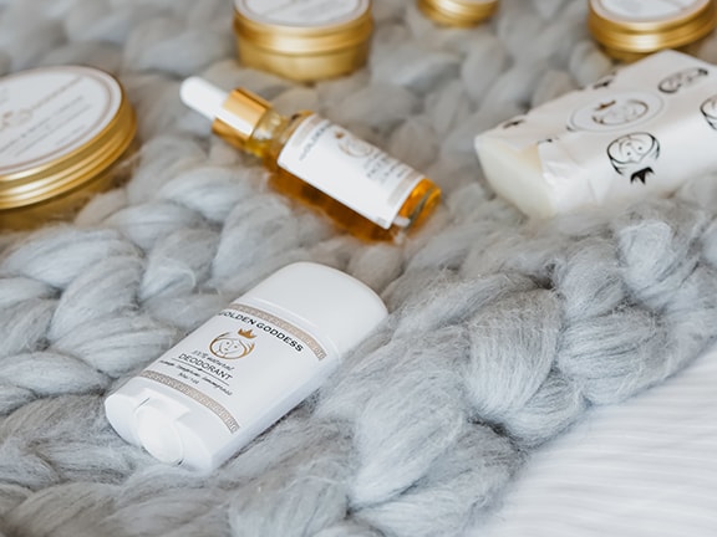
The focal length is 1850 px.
direct distance the white deodorant stick located at [244, 367]–the printed soap wrapper located at [625, 136]: 149 millimetres
viewer distance to the clear glass bottle located at [320, 162]: 604 millimetres
depth at the printed soap wrapper: 591 millimetres
the white deodorant stick distance from viewpoint: 526 millimetres
the clear glass bottle located at [320, 162] width, estimated: 27 millimetres
